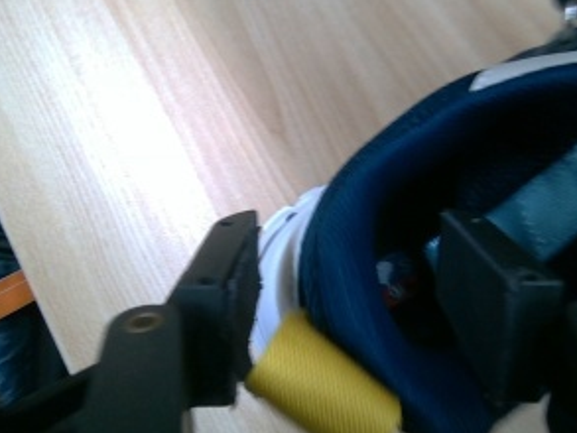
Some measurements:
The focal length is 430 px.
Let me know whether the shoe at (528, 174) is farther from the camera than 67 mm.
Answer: Yep.
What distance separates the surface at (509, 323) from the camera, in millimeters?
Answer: 65
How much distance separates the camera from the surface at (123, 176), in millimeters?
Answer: 184
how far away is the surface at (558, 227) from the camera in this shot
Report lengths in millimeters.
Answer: 105
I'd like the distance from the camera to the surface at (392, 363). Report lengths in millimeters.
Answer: 91
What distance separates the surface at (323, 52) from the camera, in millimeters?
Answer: 180
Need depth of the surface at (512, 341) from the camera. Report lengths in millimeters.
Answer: 65
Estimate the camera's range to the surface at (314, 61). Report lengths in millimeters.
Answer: 180
